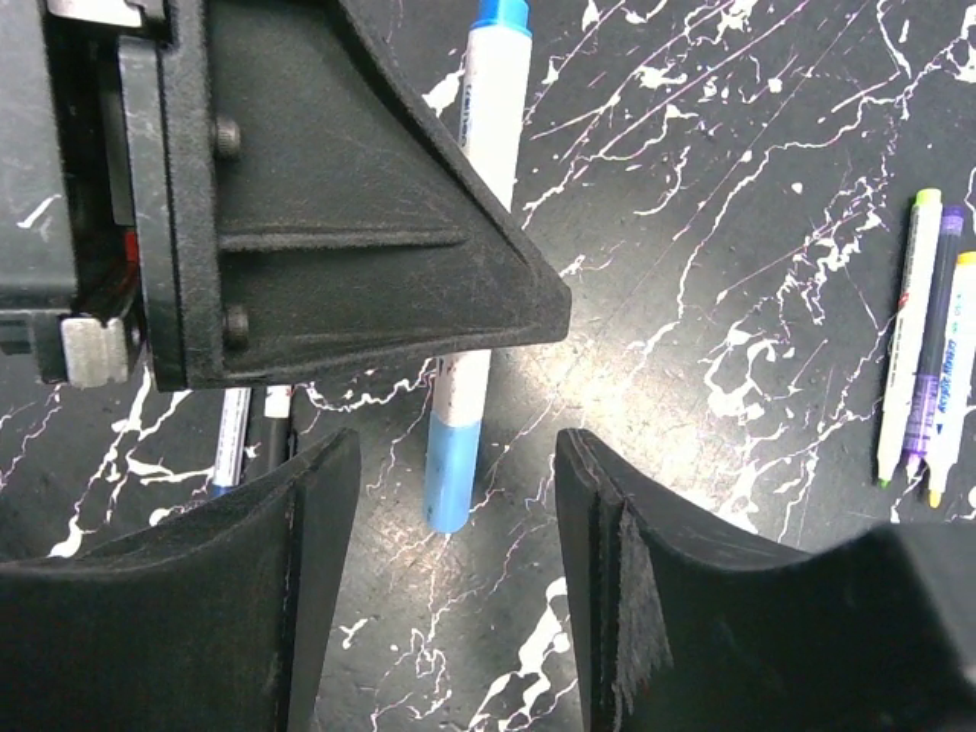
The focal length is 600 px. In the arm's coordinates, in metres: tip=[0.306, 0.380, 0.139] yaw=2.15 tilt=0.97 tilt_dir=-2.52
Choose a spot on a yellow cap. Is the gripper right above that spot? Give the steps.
Yellow cap: at (926, 197)
Going straight down, the gripper lands at: (480, 433)
Offset right in the image: about 0.197 m
Offset up in the image: about 0.102 m
Image right, in the arm's axes = (cos(yaw), sin(yaw)) = (cos(2.15), sin(2.15)) = (-0.547, 0.837)
Image up, in the arm's axes = (-sin(yaw), cos(yaw)) = (-0.837, -0.547)
Move = offset right * image right + offset up * image up = 0.197 * (-0.547, 0.837) + 0.102 * (-0.837, -0.547) = (-0.193, 0.109) m
Goal = tip + move = (0.306, 0.380) + (-0.193, 0.109) = (0.113, 0.489) m
Length of the move = sqrt((-0.193)^2 + 0.109^2) = 0.222 m
Lined up (within 0.02 m)? 0.222 >= 0.02, so no
